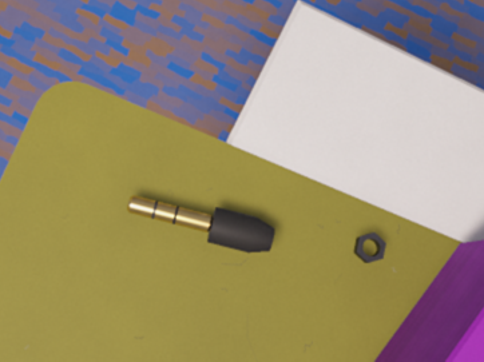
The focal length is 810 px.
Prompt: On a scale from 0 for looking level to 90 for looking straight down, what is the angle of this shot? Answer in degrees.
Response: 80

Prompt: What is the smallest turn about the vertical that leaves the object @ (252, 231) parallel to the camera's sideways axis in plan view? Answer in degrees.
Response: 13

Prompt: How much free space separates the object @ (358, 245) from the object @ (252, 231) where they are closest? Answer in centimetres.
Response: 3

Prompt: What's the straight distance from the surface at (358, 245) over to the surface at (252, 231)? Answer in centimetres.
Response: 4

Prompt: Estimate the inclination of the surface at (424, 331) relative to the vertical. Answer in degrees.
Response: 0

